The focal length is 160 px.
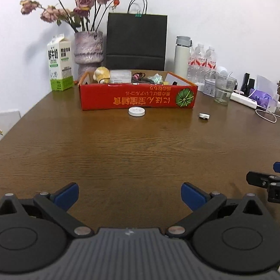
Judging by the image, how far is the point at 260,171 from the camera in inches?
9.53

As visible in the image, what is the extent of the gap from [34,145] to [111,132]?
6.23 inches

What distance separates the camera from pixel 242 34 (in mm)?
638

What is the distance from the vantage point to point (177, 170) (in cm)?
23.8

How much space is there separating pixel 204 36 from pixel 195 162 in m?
0.746

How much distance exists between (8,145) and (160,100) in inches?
15.37

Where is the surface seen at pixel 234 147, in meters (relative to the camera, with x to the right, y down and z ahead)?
(0.206, 0.015, 0.304)

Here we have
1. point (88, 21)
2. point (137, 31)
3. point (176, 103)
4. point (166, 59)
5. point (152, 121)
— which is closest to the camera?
point (152, 121)

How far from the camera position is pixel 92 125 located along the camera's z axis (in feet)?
1.102

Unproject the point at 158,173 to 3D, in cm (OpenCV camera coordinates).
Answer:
(2.8, 4.9, 23.1)

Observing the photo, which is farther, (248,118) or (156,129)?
(248,118)

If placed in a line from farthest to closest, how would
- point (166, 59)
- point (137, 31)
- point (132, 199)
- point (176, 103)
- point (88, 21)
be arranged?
point (166, 59), point (137, 31), point (88, 21), point (176, 103), point (132, 199)

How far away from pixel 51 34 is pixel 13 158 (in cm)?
70.1

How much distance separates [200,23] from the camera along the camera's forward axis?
62.2cm

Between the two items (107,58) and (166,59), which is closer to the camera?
(107,58)

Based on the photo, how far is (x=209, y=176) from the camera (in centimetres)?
23.1

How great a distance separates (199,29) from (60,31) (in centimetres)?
69.8

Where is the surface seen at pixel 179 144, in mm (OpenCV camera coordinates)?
(74, 8, 297)

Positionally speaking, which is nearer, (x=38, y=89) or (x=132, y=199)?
(x=132, y=199)

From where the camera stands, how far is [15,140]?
27.2cm

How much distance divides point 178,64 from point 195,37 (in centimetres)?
24.3

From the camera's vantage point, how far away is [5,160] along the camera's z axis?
220 mm

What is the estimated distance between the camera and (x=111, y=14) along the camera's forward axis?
0.508m
